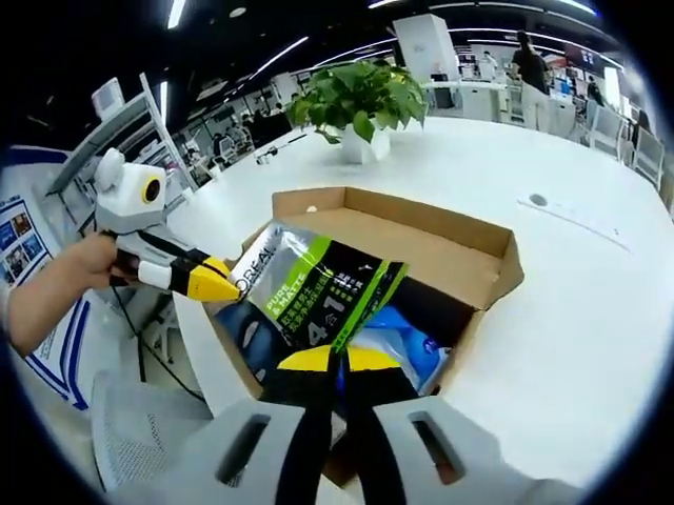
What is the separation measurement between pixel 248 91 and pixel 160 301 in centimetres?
611.1

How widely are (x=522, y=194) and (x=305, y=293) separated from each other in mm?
437

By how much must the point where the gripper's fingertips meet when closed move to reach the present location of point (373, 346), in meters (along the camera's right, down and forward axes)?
(0.019, 0.029, 0.049)

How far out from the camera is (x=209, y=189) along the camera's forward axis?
3.570 feet

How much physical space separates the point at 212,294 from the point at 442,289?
190mm

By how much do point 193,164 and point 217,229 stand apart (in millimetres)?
5185

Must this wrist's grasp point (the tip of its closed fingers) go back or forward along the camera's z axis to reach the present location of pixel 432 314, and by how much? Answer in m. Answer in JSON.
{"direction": "forward", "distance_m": 0.042}

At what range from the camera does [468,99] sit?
1983 mm

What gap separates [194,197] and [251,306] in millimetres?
1314

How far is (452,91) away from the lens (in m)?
3.278

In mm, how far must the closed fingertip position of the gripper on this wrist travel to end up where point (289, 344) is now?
51

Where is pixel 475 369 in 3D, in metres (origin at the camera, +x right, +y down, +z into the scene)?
(0.137, 0.121, 0.165)

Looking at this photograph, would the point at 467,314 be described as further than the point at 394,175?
No

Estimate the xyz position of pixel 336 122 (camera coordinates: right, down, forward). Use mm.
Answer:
(-4, -314, 490)

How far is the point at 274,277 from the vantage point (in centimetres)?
17.4

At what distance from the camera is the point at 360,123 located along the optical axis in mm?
428

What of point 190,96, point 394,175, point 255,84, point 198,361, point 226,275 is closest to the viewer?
point 226,275

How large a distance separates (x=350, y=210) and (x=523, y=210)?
0.322 metres

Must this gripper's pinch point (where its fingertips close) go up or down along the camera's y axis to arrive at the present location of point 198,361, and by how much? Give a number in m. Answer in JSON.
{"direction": "down", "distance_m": 0.126}

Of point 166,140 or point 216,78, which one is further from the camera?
point 216,78

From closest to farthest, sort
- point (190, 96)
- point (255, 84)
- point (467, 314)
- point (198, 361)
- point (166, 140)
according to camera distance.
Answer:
point (467, 314) → point (198, 361) → point (166, 140) → point (190, 96) → point (255, 84)

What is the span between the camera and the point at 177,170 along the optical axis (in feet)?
5.136

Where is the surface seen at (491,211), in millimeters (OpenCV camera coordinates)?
(261, -62, 310)

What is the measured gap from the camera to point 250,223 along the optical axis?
1.801 ft

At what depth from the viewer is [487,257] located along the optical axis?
0.229m

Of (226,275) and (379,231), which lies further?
(379,231)

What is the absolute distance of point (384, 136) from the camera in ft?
1.846
